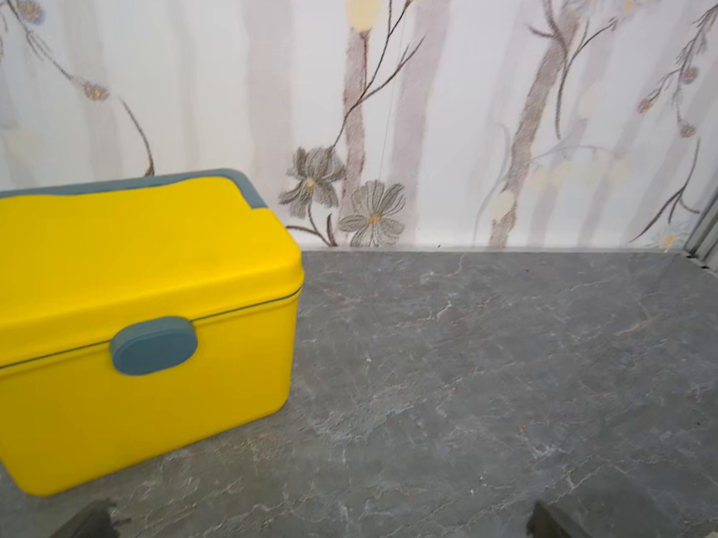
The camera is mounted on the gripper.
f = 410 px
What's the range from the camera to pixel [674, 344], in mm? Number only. 526
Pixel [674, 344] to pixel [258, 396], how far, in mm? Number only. 496
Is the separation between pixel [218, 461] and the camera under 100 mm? No.
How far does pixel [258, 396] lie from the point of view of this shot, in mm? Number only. 321
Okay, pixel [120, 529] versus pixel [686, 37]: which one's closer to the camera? pixel [120, 529]
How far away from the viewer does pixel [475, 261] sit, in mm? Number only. 598
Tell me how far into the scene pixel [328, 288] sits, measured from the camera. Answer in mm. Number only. 498
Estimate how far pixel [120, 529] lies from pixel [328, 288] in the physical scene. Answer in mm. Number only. 305
